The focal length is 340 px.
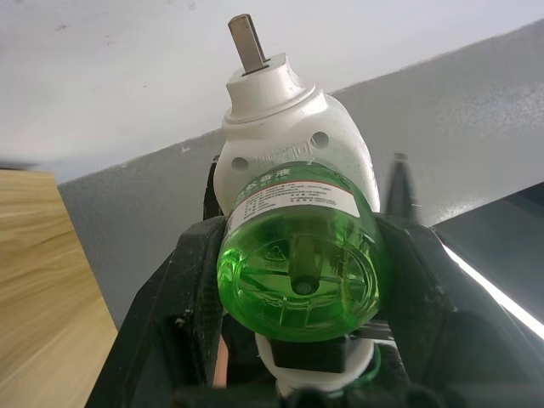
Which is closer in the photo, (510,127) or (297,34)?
(297,34)

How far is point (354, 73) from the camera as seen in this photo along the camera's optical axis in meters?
0.59

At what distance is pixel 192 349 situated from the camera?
64mm

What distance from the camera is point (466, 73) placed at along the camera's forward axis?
63.3 cm

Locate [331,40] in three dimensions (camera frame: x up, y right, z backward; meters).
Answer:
(0.193, 0.073, -0.404)

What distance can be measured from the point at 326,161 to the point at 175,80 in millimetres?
307

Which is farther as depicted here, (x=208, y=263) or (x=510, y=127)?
(x=510, y=127)

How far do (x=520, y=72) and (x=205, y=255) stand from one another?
0.81 metres

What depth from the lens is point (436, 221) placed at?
73.1 centimetres

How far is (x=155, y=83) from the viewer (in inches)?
13.69

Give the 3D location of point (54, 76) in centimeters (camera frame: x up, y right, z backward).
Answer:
(9.6, -16.8, -25.9)

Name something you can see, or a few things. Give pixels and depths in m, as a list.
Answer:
- heater (285, 127): 0.099 m
- green liquid bottle (297, 256): 0.078 m

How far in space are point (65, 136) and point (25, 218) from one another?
10.5 centimetres

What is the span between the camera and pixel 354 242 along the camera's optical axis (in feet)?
0.24

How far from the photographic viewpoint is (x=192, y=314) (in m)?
0.06

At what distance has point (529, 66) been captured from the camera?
0.65 m

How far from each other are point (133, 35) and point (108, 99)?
11.8 centimetres

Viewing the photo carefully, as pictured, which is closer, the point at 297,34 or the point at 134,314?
the point at 134,314
